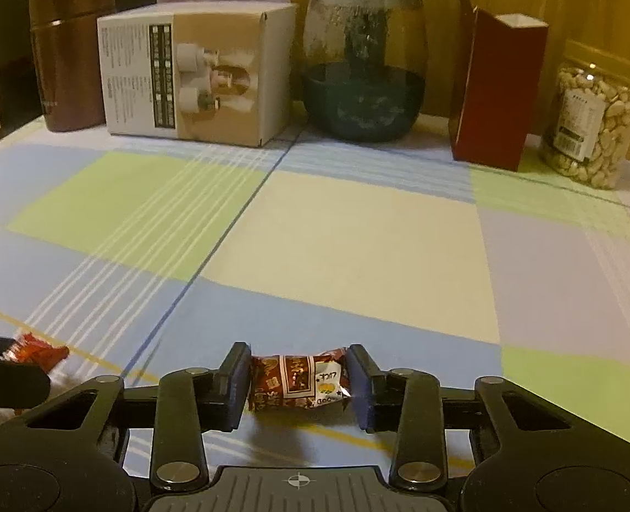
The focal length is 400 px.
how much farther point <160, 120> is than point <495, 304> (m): 0.160
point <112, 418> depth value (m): 0.072
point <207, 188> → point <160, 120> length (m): 0.126
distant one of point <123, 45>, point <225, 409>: point <123, 45>
